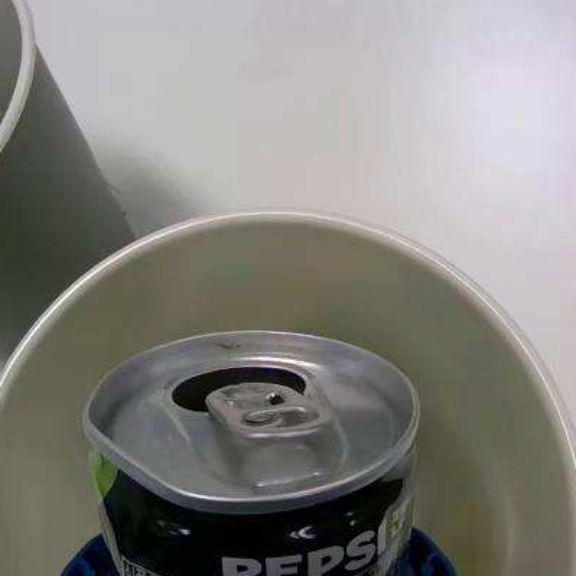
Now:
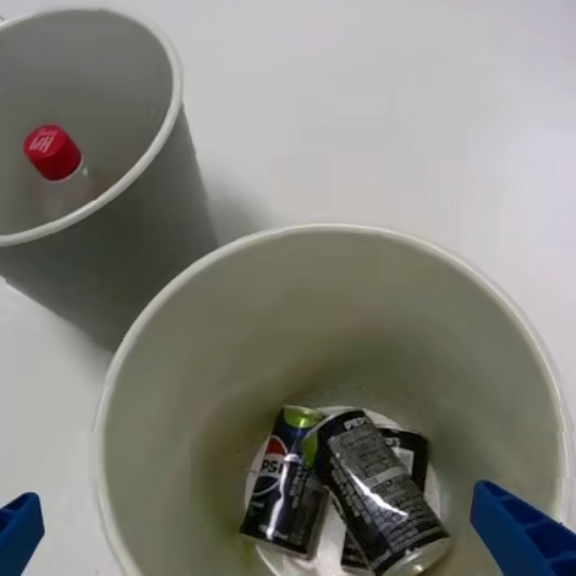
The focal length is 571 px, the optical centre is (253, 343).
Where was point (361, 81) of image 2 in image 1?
[272, 15]
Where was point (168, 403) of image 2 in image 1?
[71, 456]
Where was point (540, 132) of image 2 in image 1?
[477, 58]
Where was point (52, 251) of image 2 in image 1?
out of view
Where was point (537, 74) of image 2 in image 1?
out of view
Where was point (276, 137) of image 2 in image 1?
[181, 91]
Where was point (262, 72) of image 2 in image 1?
[156, 15]
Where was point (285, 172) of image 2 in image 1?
[196, 131]
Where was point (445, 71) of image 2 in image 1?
out of view
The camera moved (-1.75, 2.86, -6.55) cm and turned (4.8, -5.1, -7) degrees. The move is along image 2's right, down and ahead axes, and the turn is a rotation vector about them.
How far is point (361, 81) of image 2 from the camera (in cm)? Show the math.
Same point in image 1: (272, 15)
Lens distortion: small
With the camera's turn undone = (272, 15) rotated by (-4.8, 5.1, 7) degrees = (357, 81)
Disparity in x = 357 - 361 = -4 px, too small to triangulate
Depth by eye ≈ 62.2 cm
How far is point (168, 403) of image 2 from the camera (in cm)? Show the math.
Same point in image 1: (71, 456)
Lens distortion: small
With the camera's turn undone = (71, 456) rotated by (-4.8, 5.1, 7) degrees = (108, 483)
Disparity in y = 483 - 403 = 80 px
Pixels from centre = 483 - 343 = 140 px
Depth = (focal length * move down - pixels from centre * move ahead) / disparity = (571 * 2.86 - 140 * (-6.55)) / 80 = (1633.06 - (-917)) / 80 = 2550.06 / 80 = 31.9 cm
